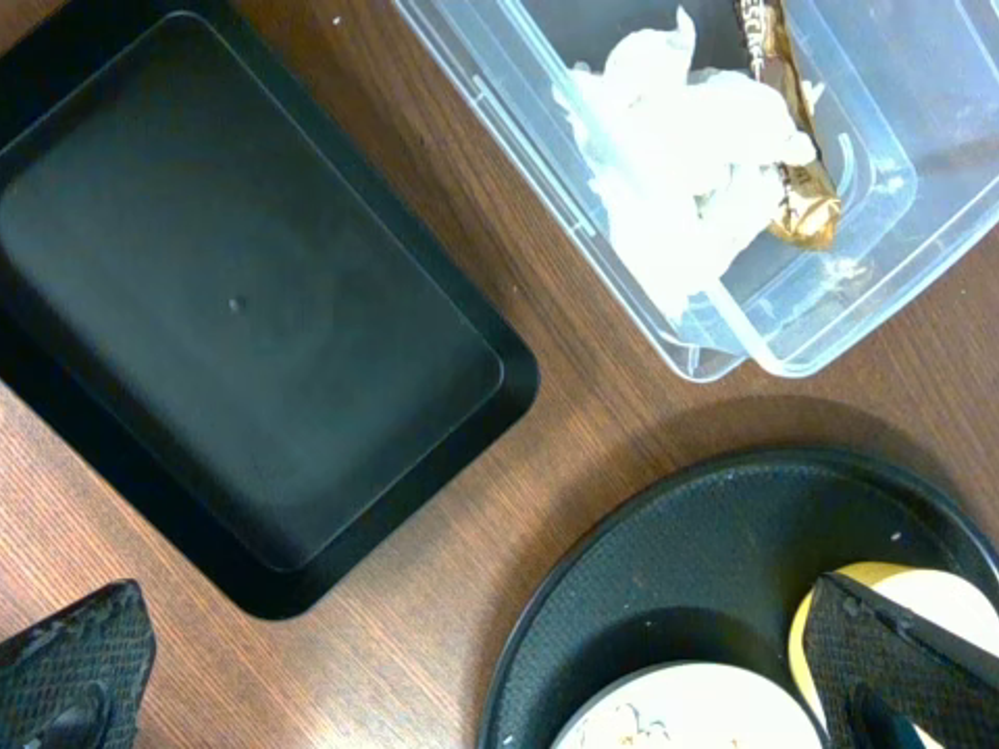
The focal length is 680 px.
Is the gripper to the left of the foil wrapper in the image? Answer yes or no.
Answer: Yes.
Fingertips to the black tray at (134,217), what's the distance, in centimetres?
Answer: 31.6 centimetres.
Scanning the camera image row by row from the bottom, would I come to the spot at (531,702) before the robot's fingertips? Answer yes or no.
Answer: Yes.
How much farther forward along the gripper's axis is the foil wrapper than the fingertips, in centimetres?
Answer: 29.6 centimetres.
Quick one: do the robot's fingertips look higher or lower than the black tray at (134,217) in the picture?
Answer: Lower.
